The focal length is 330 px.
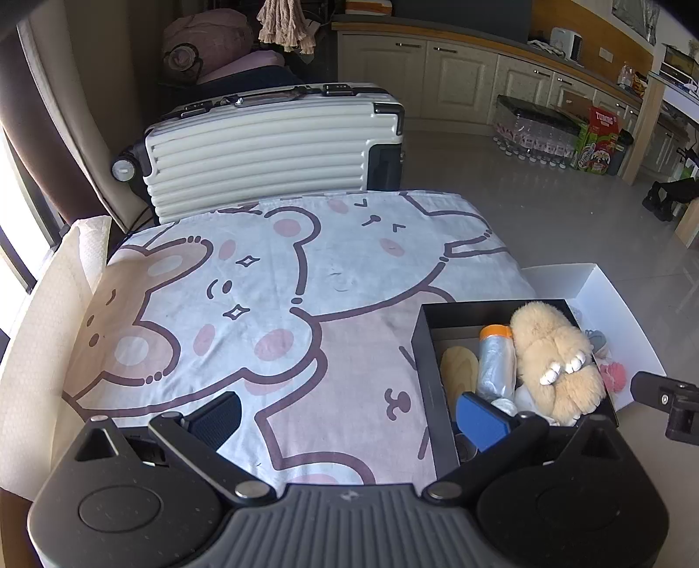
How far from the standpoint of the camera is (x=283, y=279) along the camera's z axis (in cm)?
45.1

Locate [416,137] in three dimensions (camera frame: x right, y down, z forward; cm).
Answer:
(29.2, -78.1, 123.0)

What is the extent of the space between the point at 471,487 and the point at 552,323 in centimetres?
32.0

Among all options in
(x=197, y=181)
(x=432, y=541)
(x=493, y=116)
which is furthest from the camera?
(x=493, y=116)

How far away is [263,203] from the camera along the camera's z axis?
0.557 metres

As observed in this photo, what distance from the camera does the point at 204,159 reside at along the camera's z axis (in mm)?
478

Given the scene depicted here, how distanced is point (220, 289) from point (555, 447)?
0.446 m

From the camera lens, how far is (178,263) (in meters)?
0.482

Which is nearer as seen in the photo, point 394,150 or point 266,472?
point 266,472

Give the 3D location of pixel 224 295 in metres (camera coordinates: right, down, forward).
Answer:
(-0.174, -0.033, 0.434)

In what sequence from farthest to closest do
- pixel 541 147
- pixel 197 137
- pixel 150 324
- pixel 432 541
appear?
pixel 541 147 → pixel 197 137 → pixel 150 324 → pixel 432 541

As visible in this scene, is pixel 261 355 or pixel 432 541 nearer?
pixel 432 541

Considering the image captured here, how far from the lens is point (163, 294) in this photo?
0.440 meters

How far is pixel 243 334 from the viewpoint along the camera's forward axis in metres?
0.393

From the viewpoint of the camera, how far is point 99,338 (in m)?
0.391

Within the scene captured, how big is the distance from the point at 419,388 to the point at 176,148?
53.4cm

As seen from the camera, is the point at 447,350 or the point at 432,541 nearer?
the point at 432,541

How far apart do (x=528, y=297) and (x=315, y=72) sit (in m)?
1.089

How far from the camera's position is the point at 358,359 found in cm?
37.3

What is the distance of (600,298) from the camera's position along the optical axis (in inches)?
22.58

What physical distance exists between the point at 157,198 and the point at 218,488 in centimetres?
62.0

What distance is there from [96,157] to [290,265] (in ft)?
1.365

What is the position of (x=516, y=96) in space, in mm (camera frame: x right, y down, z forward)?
(811, -1073, 1140)
